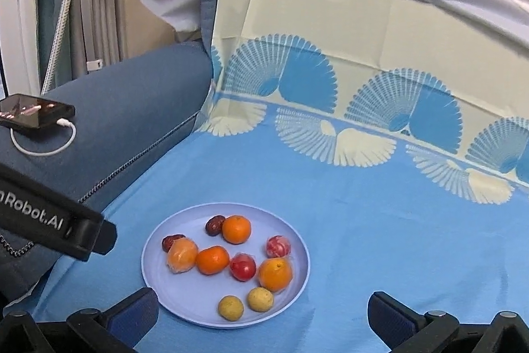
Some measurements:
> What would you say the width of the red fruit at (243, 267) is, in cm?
Maybe 3.2 cm.
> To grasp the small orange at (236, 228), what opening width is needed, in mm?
Approximately 38 mm.
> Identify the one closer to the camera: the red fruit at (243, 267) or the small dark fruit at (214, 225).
The red fruit is the nearer one.
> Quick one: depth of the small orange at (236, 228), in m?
It's about 0.415 m away.
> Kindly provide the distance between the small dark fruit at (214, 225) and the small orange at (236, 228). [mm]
It comes to 32 mm.
